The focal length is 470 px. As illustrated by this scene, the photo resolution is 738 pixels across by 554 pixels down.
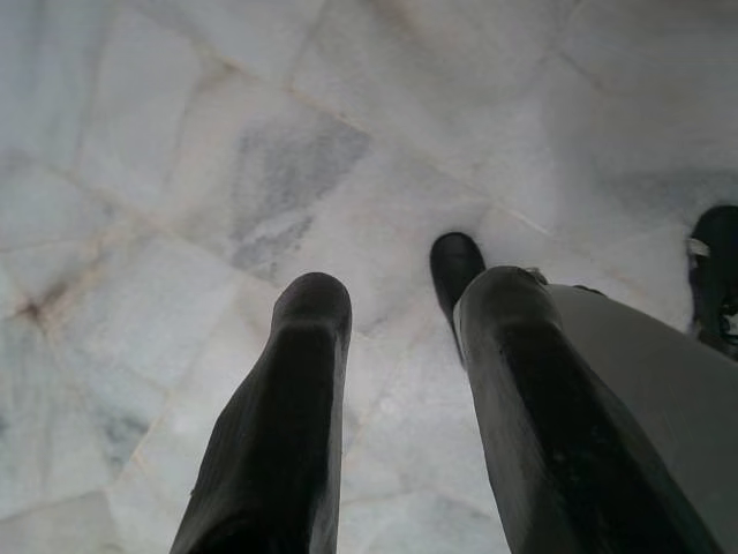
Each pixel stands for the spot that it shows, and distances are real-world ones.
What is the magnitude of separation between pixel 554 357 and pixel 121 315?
71.8 centimetres

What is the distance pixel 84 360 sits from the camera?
690 millimetres

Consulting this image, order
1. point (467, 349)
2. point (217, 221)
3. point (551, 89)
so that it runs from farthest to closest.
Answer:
point (217, 221), point (551, 89), point (467, 349)

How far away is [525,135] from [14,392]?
0.838 m

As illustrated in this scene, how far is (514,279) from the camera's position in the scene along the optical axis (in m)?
0.091

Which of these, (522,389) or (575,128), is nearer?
(522,389)

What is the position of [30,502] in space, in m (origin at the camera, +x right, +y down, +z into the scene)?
(-0.557, 0.367, 0.748)

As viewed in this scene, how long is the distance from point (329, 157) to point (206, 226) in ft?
0.634

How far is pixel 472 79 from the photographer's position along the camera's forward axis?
548 mm

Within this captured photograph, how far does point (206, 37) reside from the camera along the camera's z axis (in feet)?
1.917

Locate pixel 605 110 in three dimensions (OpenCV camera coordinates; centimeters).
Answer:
(27.1, -19.3, 53.3)

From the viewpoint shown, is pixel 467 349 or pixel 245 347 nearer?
pixel 467 349

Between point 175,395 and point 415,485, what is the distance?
14.50 inches

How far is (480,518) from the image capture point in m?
0.632

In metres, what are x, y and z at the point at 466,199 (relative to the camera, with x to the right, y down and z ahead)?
(0.116, -0.096, 0.572)

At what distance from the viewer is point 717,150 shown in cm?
52.2

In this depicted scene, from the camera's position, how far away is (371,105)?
1.869 ft

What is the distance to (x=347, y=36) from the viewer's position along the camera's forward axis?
0.560 metres

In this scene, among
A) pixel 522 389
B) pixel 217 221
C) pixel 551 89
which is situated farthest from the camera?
pixel 217 221

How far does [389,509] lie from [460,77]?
0.580 metres

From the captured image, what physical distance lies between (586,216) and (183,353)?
1.870 feet

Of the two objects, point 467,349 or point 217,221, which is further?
point 217,221

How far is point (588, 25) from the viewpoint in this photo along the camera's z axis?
0.520m
